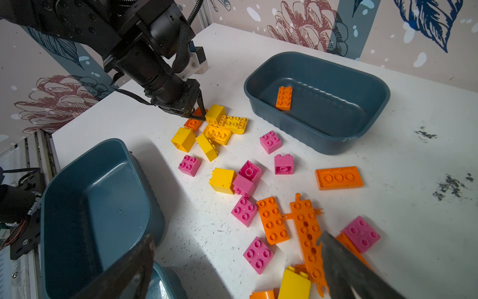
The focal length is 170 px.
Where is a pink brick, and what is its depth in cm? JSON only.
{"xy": [244, 211], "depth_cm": 27.1}
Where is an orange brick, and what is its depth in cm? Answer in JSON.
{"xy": [342, 178], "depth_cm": 27.3}
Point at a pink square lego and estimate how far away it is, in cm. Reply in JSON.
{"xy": [258, 254], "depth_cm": 23.6}
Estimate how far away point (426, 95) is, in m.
0.336
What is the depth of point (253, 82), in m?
0.383
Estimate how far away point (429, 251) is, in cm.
21.6
